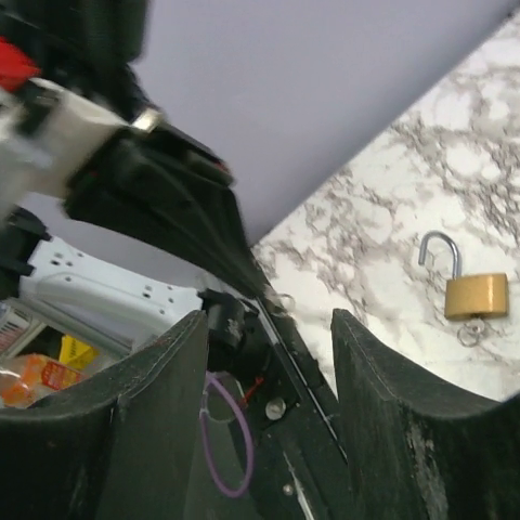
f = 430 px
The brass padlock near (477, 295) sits 18.6 in from the camera.
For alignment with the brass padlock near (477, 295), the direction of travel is right.
